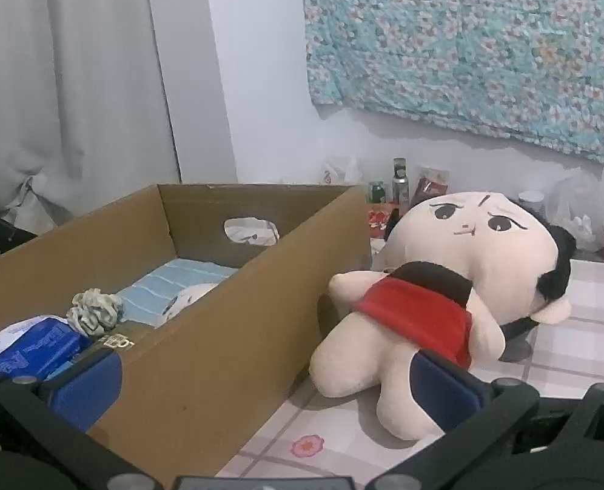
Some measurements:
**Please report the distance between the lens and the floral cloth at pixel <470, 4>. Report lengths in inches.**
The camera is 53.5 inches from the floral cloth at pixel <470, 4>.

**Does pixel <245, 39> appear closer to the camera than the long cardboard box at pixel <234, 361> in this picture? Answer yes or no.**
no

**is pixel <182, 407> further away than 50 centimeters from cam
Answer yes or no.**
no

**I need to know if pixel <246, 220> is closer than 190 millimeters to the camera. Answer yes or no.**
no

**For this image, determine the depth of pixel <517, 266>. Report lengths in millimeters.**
263 millimeters.

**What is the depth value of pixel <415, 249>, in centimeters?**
I'd say 29.8 centimeters.

